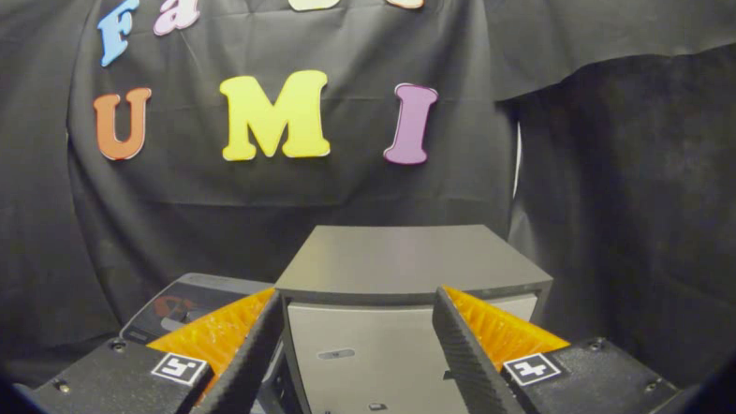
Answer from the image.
Of pixel (x=143, y=127) and pixel (x=359, y=386), the one sitting further away is pixel (x=143, y=127).
Between pixel (x=291, y=40) and pixel (x=557, y=29), the one that lies farther from the camera is pixel (x=291, y=40).
From where the picture was taken, pixel (x=446, y=271) is about 38.9 cm away.
